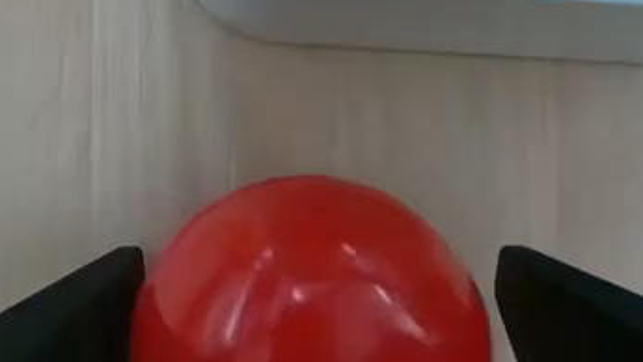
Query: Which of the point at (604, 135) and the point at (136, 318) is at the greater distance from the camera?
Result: The point at (604, 135).
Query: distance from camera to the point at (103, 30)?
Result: 11.0 cm.
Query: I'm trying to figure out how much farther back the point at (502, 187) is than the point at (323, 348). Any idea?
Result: 4.4 cm.
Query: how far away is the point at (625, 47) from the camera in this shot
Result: 12.3 cm.
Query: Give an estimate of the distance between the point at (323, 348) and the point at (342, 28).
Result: 5.3 cm.
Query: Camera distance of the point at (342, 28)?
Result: 10.3 cm.
